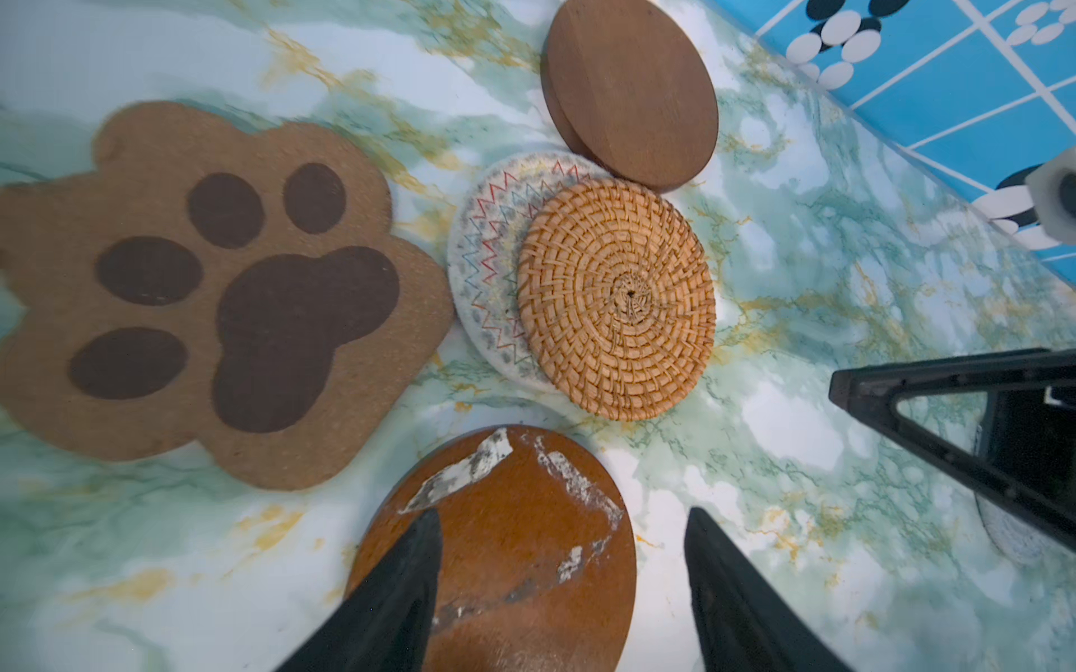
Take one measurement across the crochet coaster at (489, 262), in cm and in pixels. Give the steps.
True size: about 9.6 cm
Edge pixels: (493, 367), (543, 149)
Size in the image = sqrt((543 - 493)^2 + (367 - 149)^2) = 224 px
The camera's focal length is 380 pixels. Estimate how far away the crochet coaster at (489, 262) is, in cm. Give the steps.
Depth = focal length * true size / size in the image = 380 * 9.6 / 224 = 16.3 cm
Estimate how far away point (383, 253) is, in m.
0.143
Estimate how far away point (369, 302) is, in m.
0.138
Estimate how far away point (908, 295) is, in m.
0.298
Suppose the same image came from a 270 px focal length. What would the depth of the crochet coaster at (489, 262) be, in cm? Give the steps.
Depth = focal length * true size / size in the image = 270 * 9.6 / 224 = 11.6 cm
